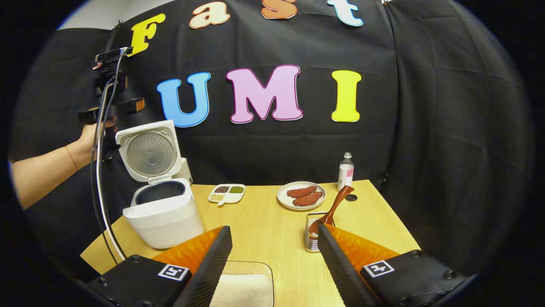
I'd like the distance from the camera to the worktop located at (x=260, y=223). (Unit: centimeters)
That's 56.4 centimeters.
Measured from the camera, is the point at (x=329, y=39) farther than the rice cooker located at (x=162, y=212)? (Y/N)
Y
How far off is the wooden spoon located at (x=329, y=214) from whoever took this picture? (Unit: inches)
The wooden spoon located at (x=329, y=214) sits about 16.9 inches away.
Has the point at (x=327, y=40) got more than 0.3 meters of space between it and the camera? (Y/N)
Y
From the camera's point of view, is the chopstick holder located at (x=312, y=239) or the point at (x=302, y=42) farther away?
The point at (x=302, y=42).
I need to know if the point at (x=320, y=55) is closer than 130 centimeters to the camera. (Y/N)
Y
